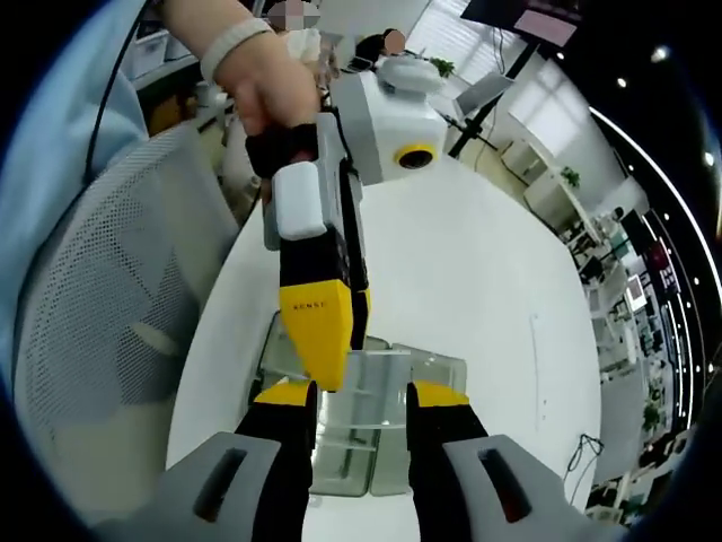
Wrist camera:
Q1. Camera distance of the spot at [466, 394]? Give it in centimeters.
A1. 28.5 centimeters

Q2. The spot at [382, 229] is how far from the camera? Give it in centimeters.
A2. 36.9 centimeters

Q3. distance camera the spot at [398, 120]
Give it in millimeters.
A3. 106 millimeters

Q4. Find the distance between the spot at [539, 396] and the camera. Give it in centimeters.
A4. 33.5 centimeters

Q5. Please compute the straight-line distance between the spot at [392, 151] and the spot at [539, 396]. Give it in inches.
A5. 20.0 inches

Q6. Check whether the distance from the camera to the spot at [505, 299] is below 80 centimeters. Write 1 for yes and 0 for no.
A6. 1

